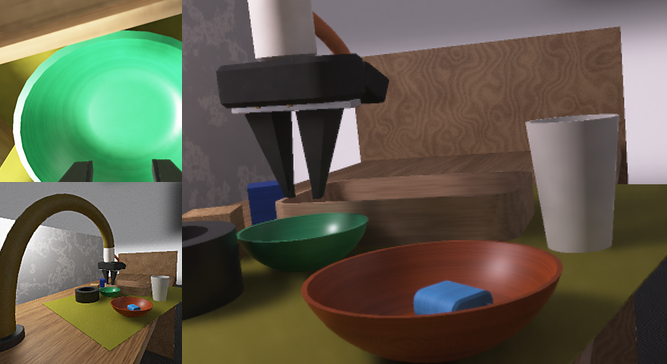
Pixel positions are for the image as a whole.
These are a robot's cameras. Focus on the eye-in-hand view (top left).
Tell me whether the jaws would still fall short of the bowl once pushed 100 millimetres along their axis. True or false? Answer: False
Sideways adjustment for the bowl? Measure in millimetres. Answer: Right: 5 millimetres
